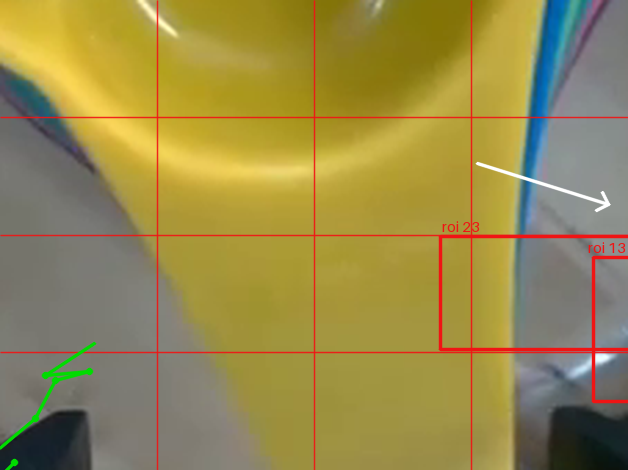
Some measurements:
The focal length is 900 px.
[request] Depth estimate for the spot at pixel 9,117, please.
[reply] It's about 17cm away.
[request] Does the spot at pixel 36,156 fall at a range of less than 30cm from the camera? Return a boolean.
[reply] true
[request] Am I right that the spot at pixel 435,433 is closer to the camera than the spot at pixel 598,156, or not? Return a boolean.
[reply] true
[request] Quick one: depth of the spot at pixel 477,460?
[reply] Looks like 13cm.
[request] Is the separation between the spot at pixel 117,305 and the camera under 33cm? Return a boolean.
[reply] true
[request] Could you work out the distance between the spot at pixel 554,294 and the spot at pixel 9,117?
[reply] About 12cm, straight-line.
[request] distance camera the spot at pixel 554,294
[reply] 19cm from the camera.
